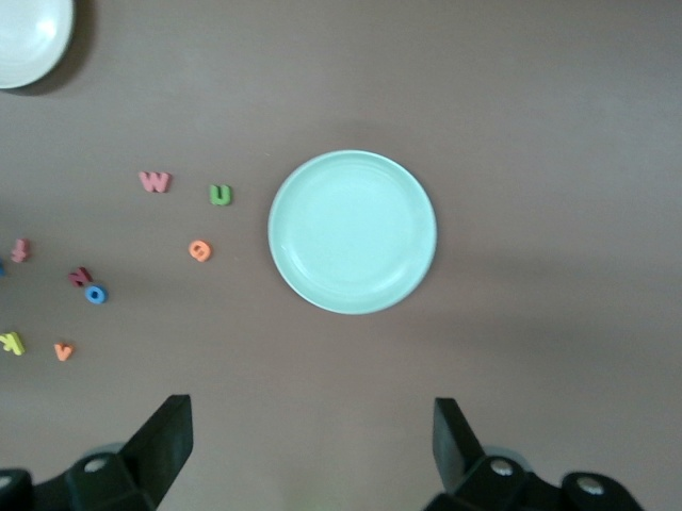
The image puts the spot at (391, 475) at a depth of 598 millimeters.
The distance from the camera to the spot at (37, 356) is 594 millimeters.
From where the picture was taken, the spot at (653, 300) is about 511 millimeters away.
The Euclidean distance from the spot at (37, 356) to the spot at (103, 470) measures 629 millimeters.
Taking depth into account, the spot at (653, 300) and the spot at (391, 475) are 423 millimeters apart.
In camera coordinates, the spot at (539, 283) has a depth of 516 millimeters.
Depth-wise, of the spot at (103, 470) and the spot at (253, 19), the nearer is the spot at (103, 470).
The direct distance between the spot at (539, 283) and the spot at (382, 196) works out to 228 millimeters.
